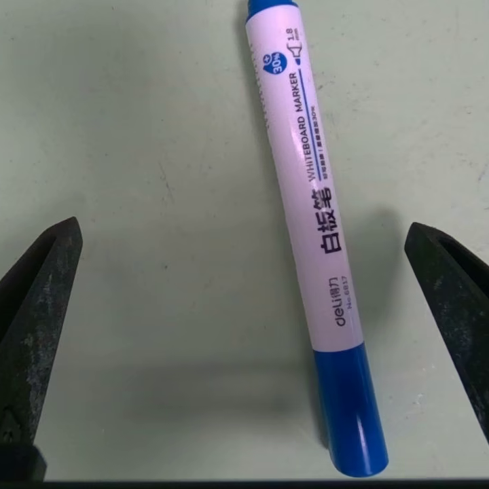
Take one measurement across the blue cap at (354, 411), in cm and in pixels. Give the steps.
Actual size ≈ 1.6 cm
Endpoints: (324, 417), (377, 407)
Size in pixels = sqrt((377 - 324)^2 + (417 - 407)^2) = 54 px
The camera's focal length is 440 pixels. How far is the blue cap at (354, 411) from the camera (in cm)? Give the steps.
Distance = focal length * actual size / size in pixels = 440 * 1.6 / 54 = 13.0 cm
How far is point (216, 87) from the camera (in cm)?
14.2
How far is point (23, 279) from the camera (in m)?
0.095
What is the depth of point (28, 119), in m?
0.149
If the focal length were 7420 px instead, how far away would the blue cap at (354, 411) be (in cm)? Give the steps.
Distance = focal length * actual size / size in pixels = 7420 * 1.6 / 54 = 219.9 cm
